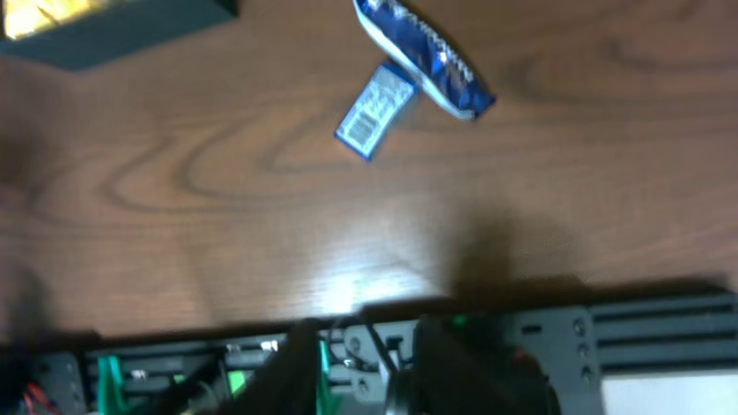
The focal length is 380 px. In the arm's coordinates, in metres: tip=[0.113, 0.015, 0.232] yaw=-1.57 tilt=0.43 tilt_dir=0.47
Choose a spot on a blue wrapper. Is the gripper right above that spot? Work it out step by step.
Blue wrapper: at (404, 35)
Going straight down, the gripper lands at: (424, 233)
Offset right in the image ≈ -0.016 m
Offset up in the image ≈ 0.165 m
Image right, in the arm's axes = (cos(yaw), sin(yaw)) = (cos(-1.57), sin(-1.57)) = (0.001, -1.000)
Image up, in the arm's axes = (-sin(yaw), cos(yaw)) = (1.000, 0.001)
Move = offset right · image right + offset up · image up = -0.016 · (0.001, -1.000) + 0.165 · (1.000, 0.001) = (0.165, 0.016) m
Goal = tip + move = (0.113, 0.015) + (0.165, 0.016) = (0.278, 0.031) m
Length of the move = √(0.165² + 0.016²) = 0.166 m
Lined up (within 0.02 m)? 0.166 ≥ 0.02, so no
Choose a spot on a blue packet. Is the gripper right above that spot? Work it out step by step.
Blue packet: at (390, 90)
Going straight down, the gripper lands at: (424, 233)
Offset right in the image ≈ -0.028 m
Offset up in the image ≈ 0.121 m
Image right, in the arm's axes = (cos(yaw), sin(yaw)) = (cos(-1.57), sin(-1.57)) = (0.001, -1.000)
Image up, in the arm's axes = (-sin(yaw), cos(yaw)) = (1.000, 0.001)
Move = offset right · image right + offset up · image up = -0.028 · (0.001, -1.000) + 0.121 · (1.000, 0.001) = (0.121, 0.028) m
Goal = tip + move = (0.113, 0.015) + (0.121, 0.028) = (0.234, 0.043) m
Length of the move = √(0.121² + 0.028²) = 0.124 m
Lined up (within 0.02 m)? 0.124 ≥ 0.02, so no
